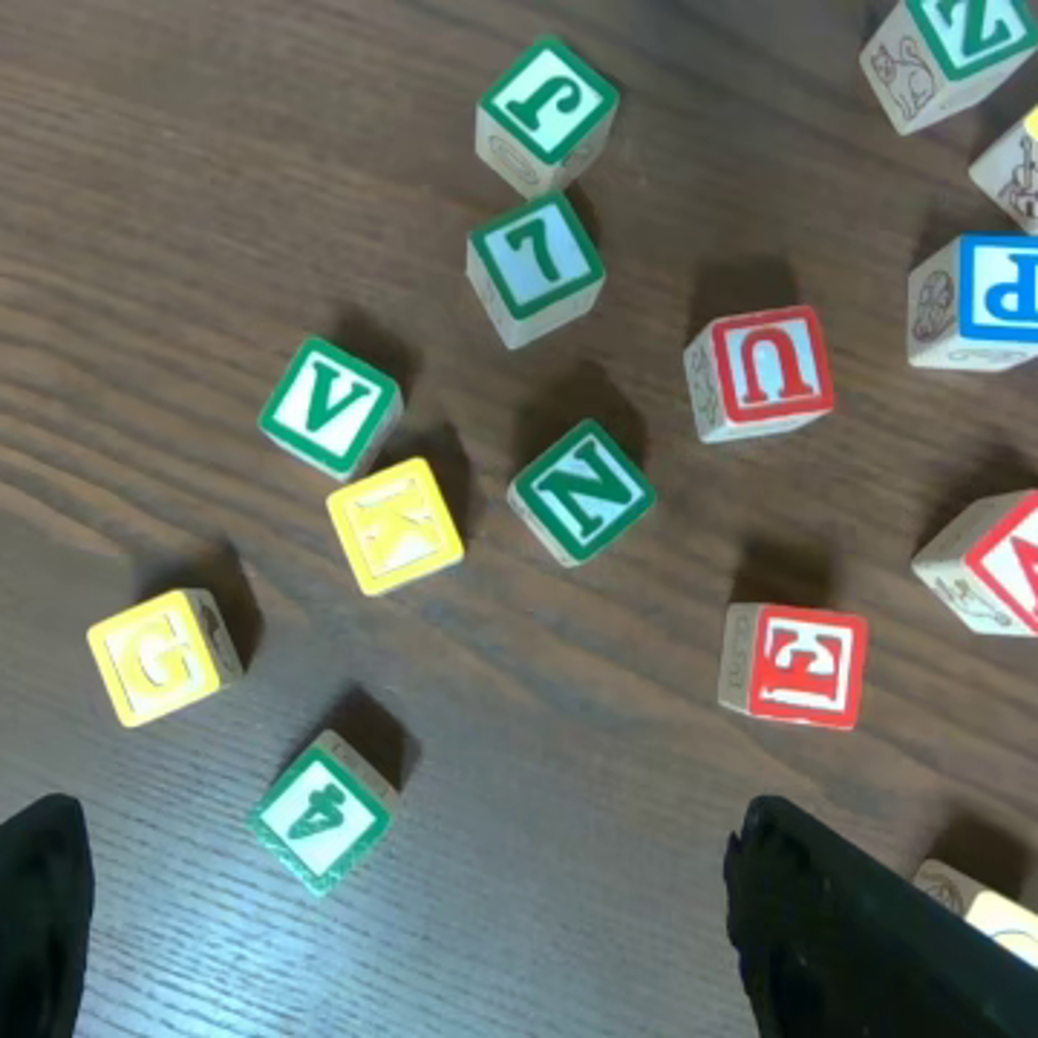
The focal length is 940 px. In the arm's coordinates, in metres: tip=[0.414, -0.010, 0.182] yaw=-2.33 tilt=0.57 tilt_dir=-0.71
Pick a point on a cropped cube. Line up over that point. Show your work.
Cropped cube: at (552, 102)
Spot straight below the gripper: (416, 704)
Gap right in the image ≈ 0.037 m
Gap up in the image ≈ 0.172 m
Image right, in the arm's axes = (cos(yaw), sin(yaw)) = (cos(-2.33), sin(-2.33)) = (-0.688, -0.725)
Image up, in the arm's axes = (-sin(yaw), cos(yaw)) = (0.725, -0.688)
Move = gap right · image right + gap up · image up = 0.037 · (-0.688, -0.725) + 0.172 · (0.725, -0.688) = (0.099, -0.145) m
Target = tip + move = (0.414, -0.010) + (0.099, -0.145) = (0.513, -0.155) m
Distance to move = √(0.099² + (-0.145)²) = 0.176 m
Lined up to begin with (within 0.02 m)? 0.176 ≥ 0.02, so no
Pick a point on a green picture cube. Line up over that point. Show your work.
Green picture cube: at (333, 407)
Spot straight below the gripper: (416, 704)
Gap right in the image ≈ -0.024 m
Gap up in the image ≈ 0.083 m
Image right, in the arm's axes = (cos(yaw), sin(yaw)) = (cos(-2.33), sin(-2.33)) = (-0.688, -0.725)
Image up, in the arm's axes = (-sin(yaw), cos(yaw)) = (0.725, -0.688)
Move = gap right · image right + gap up · image up = -0.024 · (-0.688, -0.725) + 0.083 · (0.725, -0.688) = (0.077, -0.040) m
Target = tip + move = (0.414, -0.010) + (0.077, -0.040) = (0.491, -0.050) m
Distance to move = √(0.077² + (-0.040)²) = 0.087 m
Lined up to begin with (within 0.02 m)? 0.087 ≥ 0.02, so no
